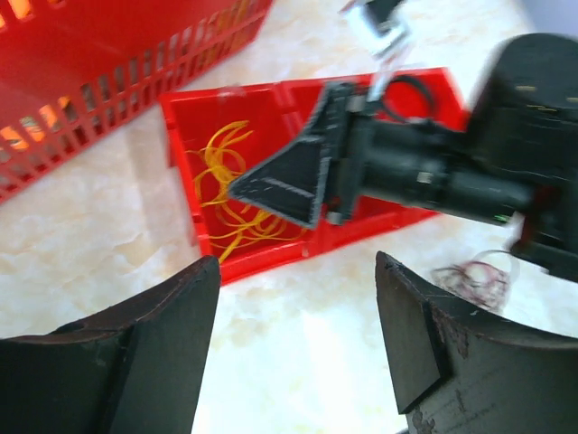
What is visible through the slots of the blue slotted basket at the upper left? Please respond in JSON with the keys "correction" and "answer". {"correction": "The slotted basket at the upper left is red, not blue.", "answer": "Some blurry orange areas are visible through the slots."}
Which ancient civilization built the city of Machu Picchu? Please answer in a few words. The Inca civilization
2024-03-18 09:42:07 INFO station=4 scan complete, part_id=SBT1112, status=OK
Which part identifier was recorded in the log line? SBT1112
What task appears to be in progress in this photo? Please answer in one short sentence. A robot appears to be picking up or placing stringy items in a divided container.
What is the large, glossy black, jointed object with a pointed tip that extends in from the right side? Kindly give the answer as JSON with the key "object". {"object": "robot arm with a gripper"}
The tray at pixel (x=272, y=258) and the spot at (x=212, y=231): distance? approx. 2.9 in
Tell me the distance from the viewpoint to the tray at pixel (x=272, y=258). approx. 13.6 in
